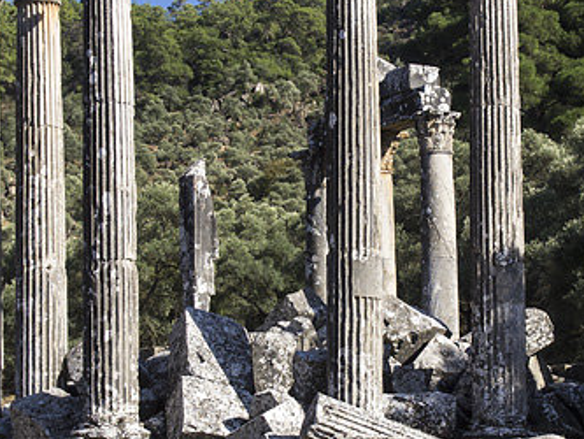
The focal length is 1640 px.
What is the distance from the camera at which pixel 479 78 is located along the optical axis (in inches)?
881

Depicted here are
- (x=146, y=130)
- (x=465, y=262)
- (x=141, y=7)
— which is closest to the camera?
(x=465, y=262)

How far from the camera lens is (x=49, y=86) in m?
22.7

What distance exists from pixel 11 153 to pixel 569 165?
1102 inches

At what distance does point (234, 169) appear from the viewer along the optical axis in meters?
59.7

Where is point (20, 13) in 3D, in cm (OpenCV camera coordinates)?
(-376, -285, 2290)

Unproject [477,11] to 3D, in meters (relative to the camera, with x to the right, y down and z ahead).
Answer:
(2.54, -2.84, 22.52)

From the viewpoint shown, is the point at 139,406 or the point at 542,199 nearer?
the point at 139,406

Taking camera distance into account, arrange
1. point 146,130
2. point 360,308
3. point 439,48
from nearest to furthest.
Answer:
point 360,308
point 439,48
point 146,130

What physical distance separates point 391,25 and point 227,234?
33.0m

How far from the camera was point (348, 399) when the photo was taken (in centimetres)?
2023

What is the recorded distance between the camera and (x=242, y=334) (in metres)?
22.8

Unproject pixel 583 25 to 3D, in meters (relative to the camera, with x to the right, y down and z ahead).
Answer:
(8.76, -5.83, 49.44)

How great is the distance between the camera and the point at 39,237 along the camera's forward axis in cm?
2241

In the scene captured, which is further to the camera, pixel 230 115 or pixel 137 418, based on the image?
pixel 230 115

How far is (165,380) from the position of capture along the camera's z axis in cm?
2265

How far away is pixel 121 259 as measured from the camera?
21.0m

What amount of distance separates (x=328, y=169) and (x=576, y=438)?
5.70 meters

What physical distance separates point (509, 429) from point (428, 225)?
8414mm

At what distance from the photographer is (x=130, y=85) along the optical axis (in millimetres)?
21572

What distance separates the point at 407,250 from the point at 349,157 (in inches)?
839

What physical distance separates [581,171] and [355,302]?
1818 cm

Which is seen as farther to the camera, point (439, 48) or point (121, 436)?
point (439, 48)
